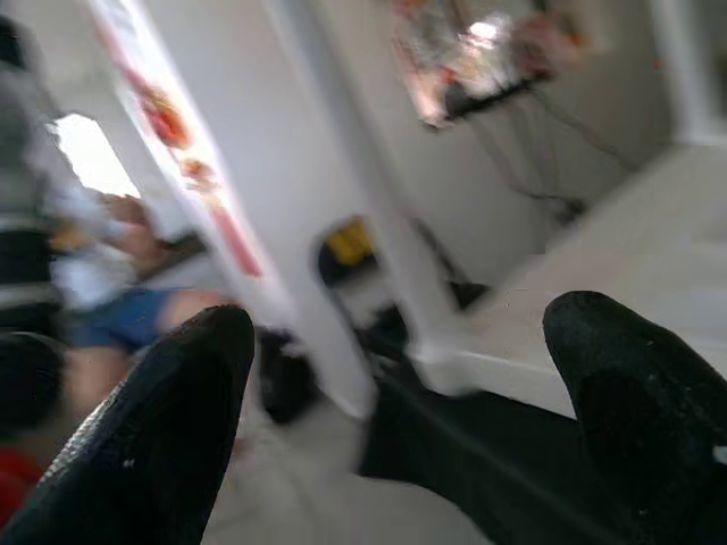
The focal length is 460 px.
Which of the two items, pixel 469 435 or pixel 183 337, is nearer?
pixel 183 337

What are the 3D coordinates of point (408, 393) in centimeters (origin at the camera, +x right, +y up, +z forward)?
(4.7, -12.2, 44.3)

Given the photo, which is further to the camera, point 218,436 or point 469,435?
point 469,435

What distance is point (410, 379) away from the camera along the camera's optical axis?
0.46 meters

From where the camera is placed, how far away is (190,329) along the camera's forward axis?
0.08 meters

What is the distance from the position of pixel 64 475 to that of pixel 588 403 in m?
0.08

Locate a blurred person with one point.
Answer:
[115,308]

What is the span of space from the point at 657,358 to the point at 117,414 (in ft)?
0.25

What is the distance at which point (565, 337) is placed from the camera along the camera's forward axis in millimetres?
89

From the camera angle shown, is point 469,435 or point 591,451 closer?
point 591,451

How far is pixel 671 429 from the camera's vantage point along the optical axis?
6.3cm

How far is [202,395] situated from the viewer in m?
0.07

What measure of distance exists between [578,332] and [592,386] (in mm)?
10

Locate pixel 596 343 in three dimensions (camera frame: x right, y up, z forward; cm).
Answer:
(4.1, -1.3, 7.9)

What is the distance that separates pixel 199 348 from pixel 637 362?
0.07m

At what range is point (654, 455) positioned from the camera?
0.07 meters

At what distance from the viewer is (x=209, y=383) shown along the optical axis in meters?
0.08

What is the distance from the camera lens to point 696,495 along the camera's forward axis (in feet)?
0.20
